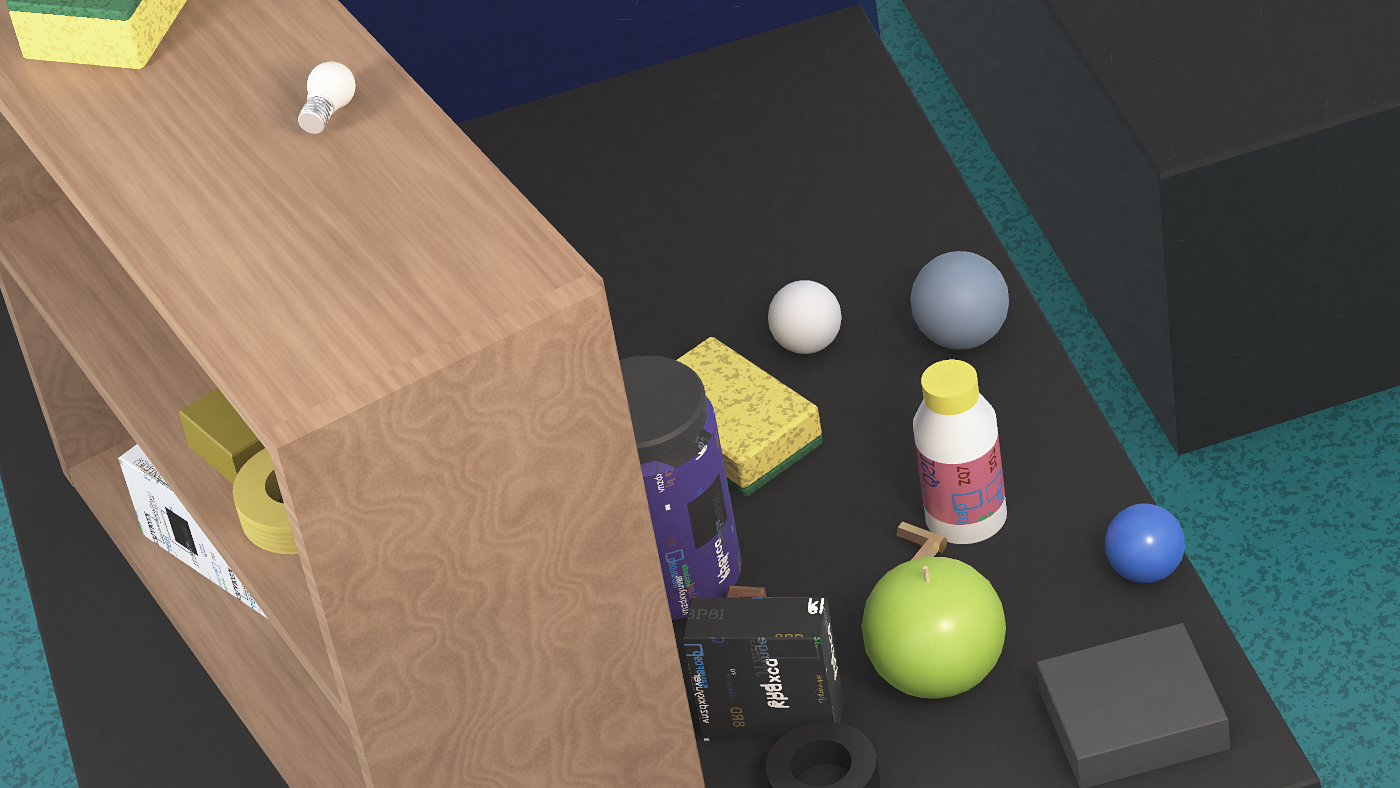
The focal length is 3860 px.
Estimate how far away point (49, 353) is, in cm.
219.7
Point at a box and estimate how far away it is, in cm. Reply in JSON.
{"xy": [761, 665], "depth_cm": 199.8}
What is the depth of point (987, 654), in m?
2.012
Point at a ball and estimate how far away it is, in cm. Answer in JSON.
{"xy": [804, 317], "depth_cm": 222.9}
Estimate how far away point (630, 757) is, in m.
1.929
